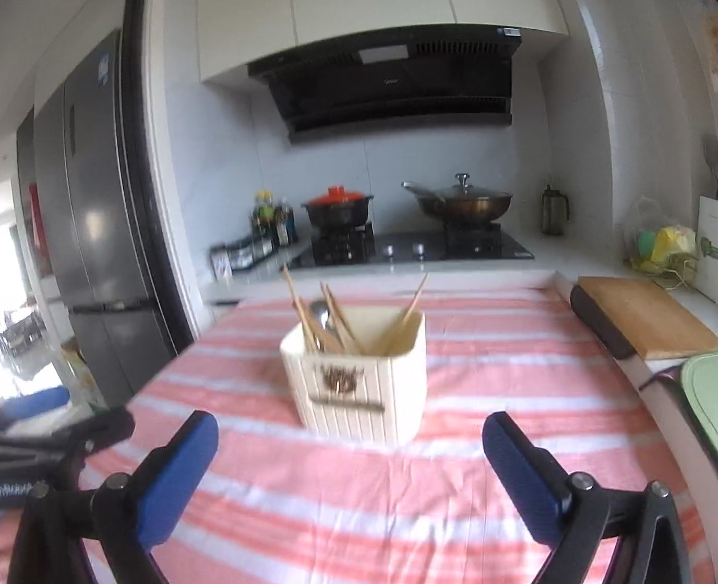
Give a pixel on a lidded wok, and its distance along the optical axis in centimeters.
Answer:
(465,201), 85.8 centimeters

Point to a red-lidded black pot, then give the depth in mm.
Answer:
(337, 207), 1001 mm

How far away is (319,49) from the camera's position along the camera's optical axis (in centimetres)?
79.2

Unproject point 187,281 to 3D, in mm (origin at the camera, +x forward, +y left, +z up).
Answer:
(873, 517, 40)

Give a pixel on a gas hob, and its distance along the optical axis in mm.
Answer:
(422, 248), 900 mm

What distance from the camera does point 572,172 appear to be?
0.902m

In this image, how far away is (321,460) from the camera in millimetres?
340

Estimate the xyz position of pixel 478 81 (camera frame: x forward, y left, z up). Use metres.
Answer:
(0.901, -0.424, 0.754)

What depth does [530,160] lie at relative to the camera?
1.097 metres

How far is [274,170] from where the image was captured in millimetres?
1326

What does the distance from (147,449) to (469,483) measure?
1.449ft

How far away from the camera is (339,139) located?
1233 millimetres

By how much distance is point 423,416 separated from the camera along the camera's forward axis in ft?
1.285

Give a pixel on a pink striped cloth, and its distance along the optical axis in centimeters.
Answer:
(355, 530), 24.7 centimeters

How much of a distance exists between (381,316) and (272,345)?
293 millimetres

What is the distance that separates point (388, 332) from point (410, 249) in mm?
601

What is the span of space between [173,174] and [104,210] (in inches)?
13.52

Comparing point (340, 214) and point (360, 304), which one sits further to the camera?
point (340, 214)

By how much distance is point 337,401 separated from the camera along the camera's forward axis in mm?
357

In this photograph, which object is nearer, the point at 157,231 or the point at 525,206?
the point at 157,231

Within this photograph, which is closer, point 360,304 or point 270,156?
point 360,304
